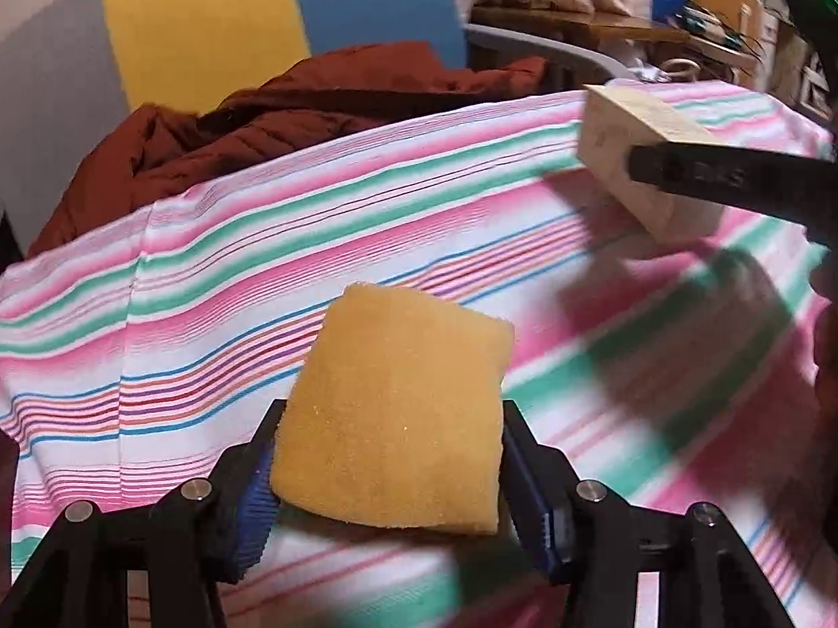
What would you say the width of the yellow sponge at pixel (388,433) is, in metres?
Something like 0.054 metres.

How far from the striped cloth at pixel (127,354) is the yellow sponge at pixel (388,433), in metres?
0.153 metres

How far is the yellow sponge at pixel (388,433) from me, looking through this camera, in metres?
Close to 0.095 metres.

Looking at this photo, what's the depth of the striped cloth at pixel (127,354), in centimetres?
Roughly 17.5 centimetres from the viewpoint.

